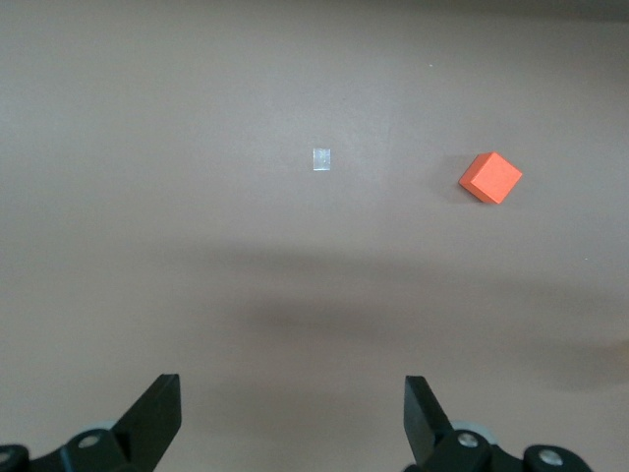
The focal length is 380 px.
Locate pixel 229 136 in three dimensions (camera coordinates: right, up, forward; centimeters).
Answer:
(-12.3, 14.5, 52.9)

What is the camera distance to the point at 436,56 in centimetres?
51.1

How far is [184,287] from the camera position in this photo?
0.564 m

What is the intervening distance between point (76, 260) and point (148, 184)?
6.35 inches

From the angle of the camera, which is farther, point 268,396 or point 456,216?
point 268,396

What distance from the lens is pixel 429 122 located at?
1.718 feet

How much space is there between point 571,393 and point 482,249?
0.897ft

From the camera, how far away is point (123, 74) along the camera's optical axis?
0.518 meters

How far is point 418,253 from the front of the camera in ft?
1.810

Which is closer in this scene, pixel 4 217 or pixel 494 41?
pixel 494 41

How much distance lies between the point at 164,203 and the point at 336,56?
31.5 cm

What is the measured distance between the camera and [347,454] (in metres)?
0.604

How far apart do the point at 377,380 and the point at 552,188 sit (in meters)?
0.378

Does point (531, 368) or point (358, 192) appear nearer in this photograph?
point (358, 192)

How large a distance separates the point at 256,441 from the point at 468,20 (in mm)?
689

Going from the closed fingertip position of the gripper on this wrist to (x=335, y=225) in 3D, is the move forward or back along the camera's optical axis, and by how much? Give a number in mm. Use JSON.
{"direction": "forward", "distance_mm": 383}

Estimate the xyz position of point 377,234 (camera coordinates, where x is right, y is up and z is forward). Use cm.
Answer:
(8.7, 0.8, 54.8)

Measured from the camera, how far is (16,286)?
56.8cm

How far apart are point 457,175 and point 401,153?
85 mm

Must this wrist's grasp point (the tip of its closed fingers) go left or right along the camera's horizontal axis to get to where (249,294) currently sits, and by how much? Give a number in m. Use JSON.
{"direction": "left", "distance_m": 0.091}

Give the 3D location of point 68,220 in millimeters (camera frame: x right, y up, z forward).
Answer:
(-364, 28, 551)

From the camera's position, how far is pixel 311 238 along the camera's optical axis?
0.550 metres

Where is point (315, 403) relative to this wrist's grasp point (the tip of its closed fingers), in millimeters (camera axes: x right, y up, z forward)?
(8, -192, 426)

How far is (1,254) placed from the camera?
560 mm

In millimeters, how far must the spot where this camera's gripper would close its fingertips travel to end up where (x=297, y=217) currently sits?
394
